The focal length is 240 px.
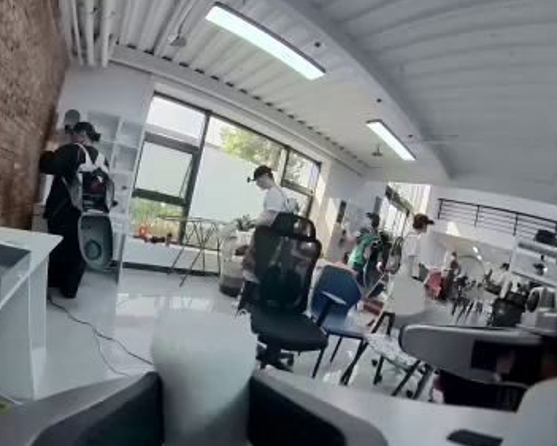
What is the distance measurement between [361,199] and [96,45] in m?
5.29

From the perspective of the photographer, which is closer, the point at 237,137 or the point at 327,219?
the point at 237,137

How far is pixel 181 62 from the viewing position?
280.0cm

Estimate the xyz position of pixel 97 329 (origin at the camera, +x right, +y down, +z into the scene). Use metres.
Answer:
(-1.243, 0.746, 1.253)

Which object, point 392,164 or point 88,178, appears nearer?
point 88,178

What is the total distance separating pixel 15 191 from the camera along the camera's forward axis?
1221 millimetres

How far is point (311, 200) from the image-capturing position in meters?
5.01

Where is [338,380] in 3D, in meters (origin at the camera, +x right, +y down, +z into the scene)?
(0.552, 1.222, 1.740)

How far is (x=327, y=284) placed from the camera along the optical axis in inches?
77.92

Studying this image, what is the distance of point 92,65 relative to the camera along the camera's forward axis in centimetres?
207.1

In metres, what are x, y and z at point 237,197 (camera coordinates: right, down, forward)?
(-0.680, -0.440, 4.059)

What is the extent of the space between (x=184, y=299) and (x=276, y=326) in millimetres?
1442

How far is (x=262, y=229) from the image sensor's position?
169.5cm

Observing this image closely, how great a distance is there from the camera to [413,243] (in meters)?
3.12

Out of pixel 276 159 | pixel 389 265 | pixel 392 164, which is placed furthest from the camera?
pixel 392 164

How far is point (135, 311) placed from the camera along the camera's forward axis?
1.71 m

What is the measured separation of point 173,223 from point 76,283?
189.8cm

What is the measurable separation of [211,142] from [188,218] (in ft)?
4.20

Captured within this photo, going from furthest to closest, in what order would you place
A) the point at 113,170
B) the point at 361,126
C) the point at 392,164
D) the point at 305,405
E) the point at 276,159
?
the point at 392,164 > the point at 276,159 > the point at 361,126 > the point at 113,170 > the point at 305,405

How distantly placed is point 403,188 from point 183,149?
14.542 feet

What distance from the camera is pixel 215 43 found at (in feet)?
7.93

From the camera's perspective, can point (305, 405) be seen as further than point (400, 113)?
No

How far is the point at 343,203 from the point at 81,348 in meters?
4.57
